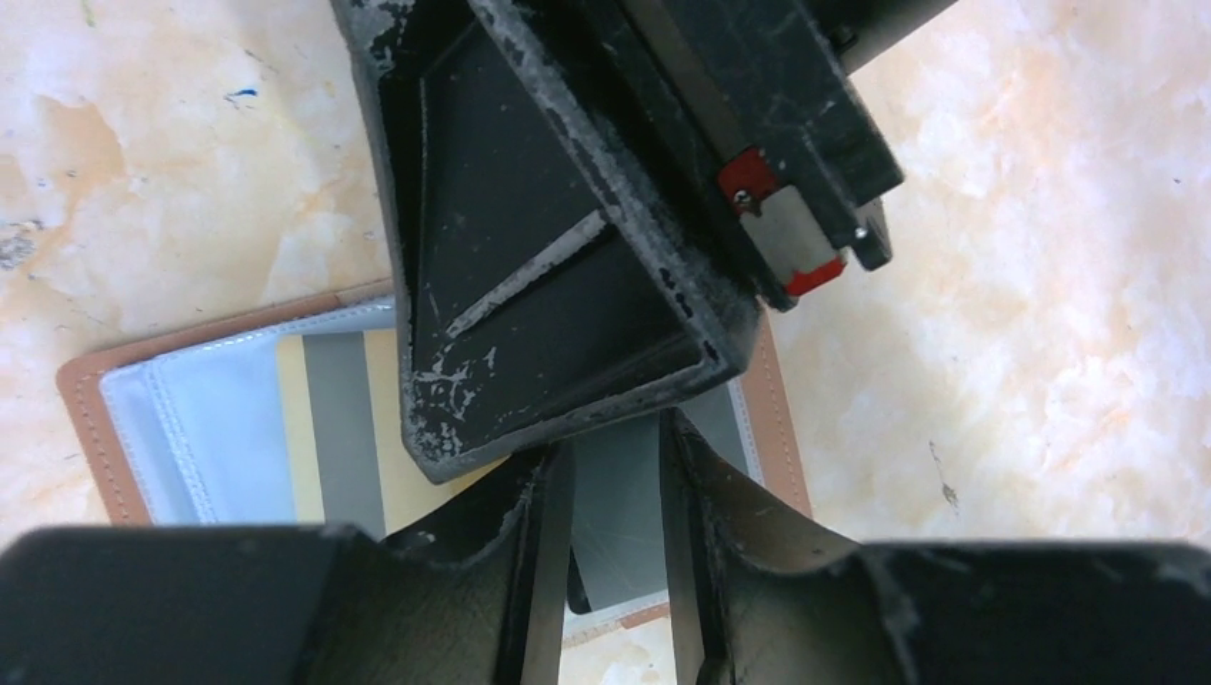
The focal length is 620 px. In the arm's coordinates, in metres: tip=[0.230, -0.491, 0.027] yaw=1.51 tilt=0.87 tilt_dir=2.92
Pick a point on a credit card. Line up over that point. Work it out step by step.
Credit card: pixel (343, 420)
Where the gripper would land: (606, 416)
Offset right in the picture ≈ -0.062 m
Offset up in the picture ≈ 0.002 m
Picture right, in the arm's axes = (cos(yaw), sin(yaw)) = (cos(1.51), sin(1.51)) = (0.061, 0.998)
Picture up, in the arm's axes = (-sin(yaw), cos(yaw)) = (-0.998, 0.061)
Move = offset right × picture right + offset up × picture up = -0.062 × (0.061, 0.998) + 0.002 × (-0.998, 0.061) = (-0.006, -0.062) m
Goal = tip + move = (0.230, -0.491) + (-0.006, -0.062) = (0.224, -0.553) m
Distance to move = √((-0.006)² + (-0.062)²) = 0.062 m
Lined up to begin with (within 0.02 m)? 0.062 ≥ 0.02, so no
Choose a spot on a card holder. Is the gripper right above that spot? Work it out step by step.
Card holder: pixel (89, 396)
Where the gripper would land: (606, 416)
Offset right in the picture ≈ -0.118 m
Offset up in the picture ≈ 0.008 m
Picture right, in the arm's axes = (cos(yaw), sin(yaw)) = (cos(1.51), sin(1.51)) = (0.061, 0.998)
Picture up, in the arm's axes = (-sin(yaw), cos(yaw)) = (-0.998, 0.061)
Move = offset right × picture right + offset up × picture up = -0.118 × (0.061, 0.998) + 0.008 × (-0.998, 0.061) = (-0.015, -0.117) m
Goal = tip + move = (0.230, -0.491) + (-0.015, -0.117) = (0.215, -0.608) m
Distance to move = √((-0.015)² + (-0.117)²) = 0.118 m
Lined up (within 0.02 m)? 0.118 ≥ 0.02, so no
